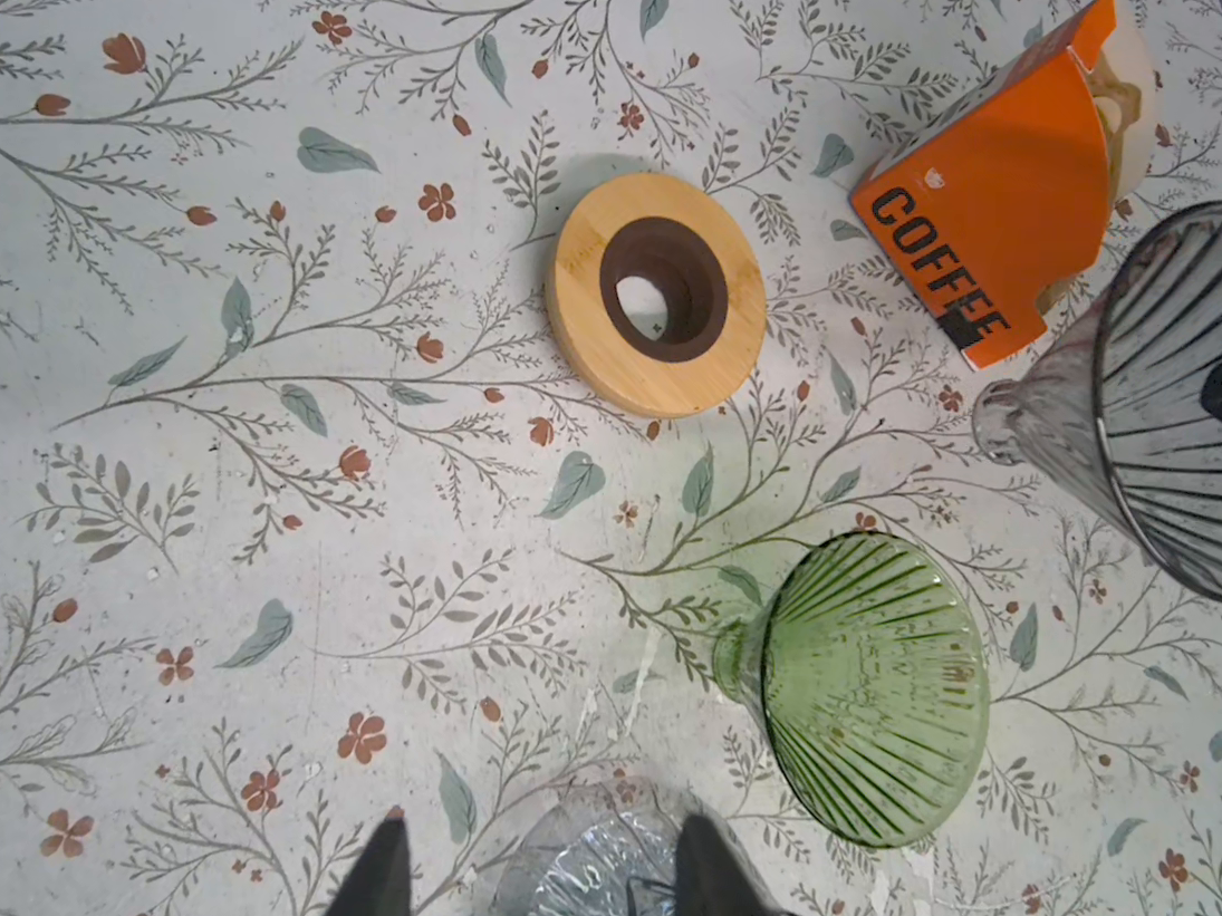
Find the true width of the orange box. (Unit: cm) Something like 8 cm.
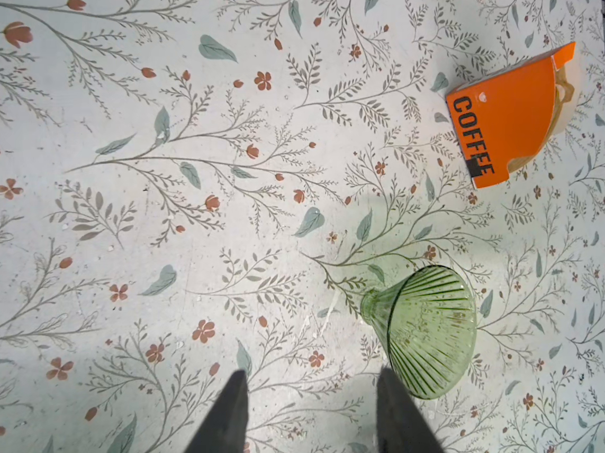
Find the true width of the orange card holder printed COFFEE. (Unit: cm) Something like 8 cm.
